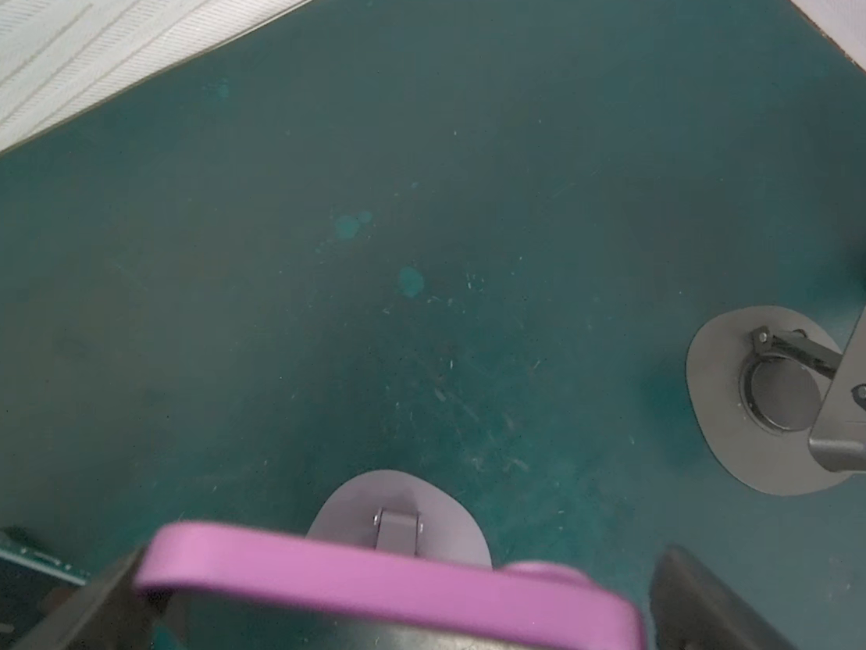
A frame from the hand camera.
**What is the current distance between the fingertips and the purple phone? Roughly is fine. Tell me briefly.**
approx 3 cm

